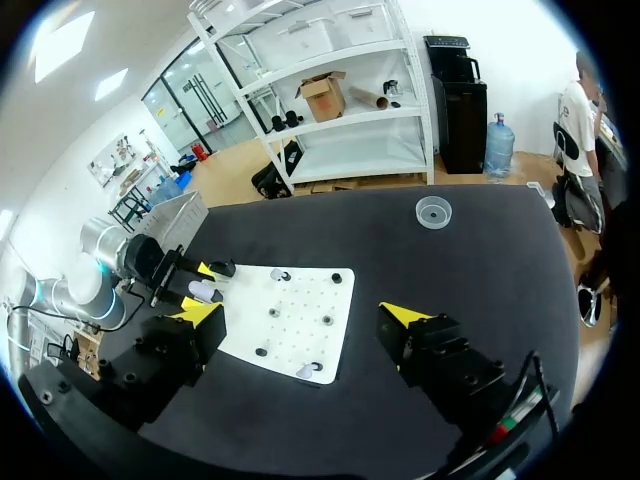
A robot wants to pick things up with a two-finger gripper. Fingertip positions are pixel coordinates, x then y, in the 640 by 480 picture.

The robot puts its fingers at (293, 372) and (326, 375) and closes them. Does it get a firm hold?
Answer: Yes

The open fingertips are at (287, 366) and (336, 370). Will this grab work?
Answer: Yes

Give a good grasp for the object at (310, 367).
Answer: [[310, 385], [312, 355]]

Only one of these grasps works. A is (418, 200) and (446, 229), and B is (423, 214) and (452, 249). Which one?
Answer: A

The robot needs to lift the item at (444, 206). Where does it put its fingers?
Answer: [[409, 210], [457, 216]]

